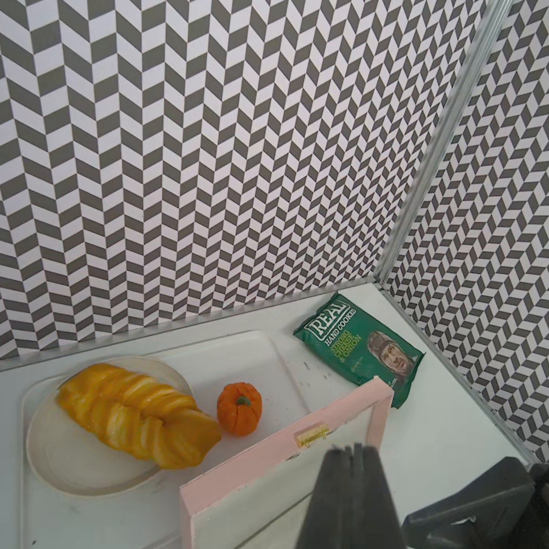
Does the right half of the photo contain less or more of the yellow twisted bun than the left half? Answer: less
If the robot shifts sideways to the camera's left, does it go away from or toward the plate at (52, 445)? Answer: toward
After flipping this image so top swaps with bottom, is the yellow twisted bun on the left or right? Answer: left
